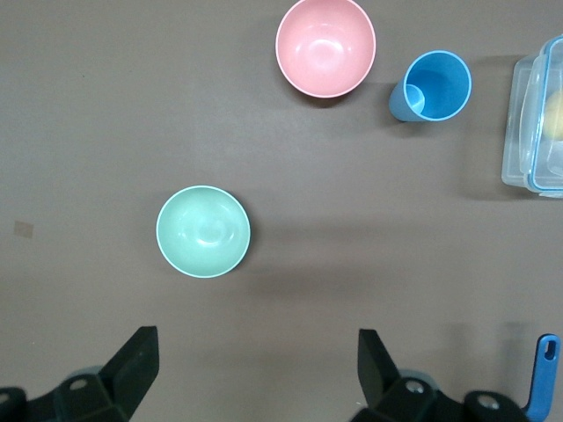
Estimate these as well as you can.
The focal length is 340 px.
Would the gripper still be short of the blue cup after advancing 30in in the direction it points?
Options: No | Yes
No

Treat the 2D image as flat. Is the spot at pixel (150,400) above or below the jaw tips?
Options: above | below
below

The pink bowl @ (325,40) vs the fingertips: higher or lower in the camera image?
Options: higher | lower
higher

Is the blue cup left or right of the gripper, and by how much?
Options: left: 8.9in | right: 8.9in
right: 8.9in

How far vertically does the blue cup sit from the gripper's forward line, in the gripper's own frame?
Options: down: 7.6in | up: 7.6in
up: 7.6in

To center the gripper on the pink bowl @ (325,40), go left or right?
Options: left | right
right

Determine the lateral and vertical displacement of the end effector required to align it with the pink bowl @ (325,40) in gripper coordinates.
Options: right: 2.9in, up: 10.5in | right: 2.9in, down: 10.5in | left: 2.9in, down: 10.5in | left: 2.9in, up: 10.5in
right: 2.9in, up: 10.5in

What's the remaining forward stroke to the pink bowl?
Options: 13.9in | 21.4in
13.9in

